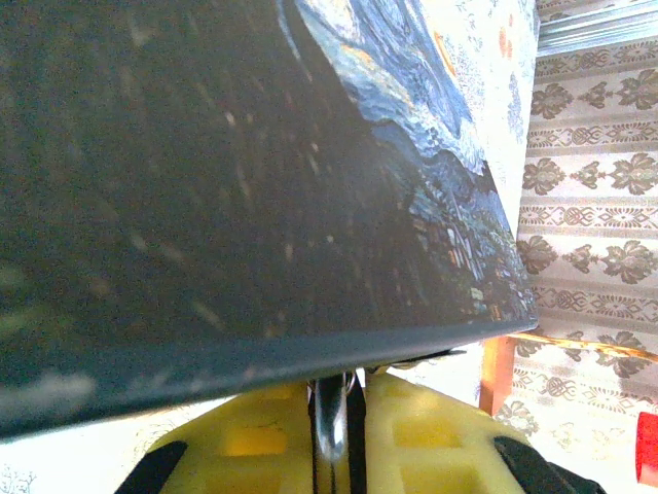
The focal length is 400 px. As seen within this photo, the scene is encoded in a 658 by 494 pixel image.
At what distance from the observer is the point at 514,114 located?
58.9 centimetres

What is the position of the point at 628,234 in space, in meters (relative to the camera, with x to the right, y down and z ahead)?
(0.465, -0.021, 0.622)

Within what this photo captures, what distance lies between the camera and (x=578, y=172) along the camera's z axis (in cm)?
67.7

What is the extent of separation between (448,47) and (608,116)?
470 mm

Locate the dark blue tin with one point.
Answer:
[257,185]

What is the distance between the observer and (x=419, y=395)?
0.256 ft

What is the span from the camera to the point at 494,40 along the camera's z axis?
0.477 meters

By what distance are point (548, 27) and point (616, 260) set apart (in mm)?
428

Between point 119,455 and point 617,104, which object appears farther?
point 617,104

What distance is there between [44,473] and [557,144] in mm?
798

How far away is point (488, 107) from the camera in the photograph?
482 millimetres

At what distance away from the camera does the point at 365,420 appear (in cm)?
7.2

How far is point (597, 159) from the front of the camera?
0.664 metres

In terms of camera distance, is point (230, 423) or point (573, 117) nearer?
point (230, 423)

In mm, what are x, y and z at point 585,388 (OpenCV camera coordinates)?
(393, 218, 615)

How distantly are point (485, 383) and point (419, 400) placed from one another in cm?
52.7

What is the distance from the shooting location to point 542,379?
2.135 feet

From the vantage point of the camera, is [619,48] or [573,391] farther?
[619,48]
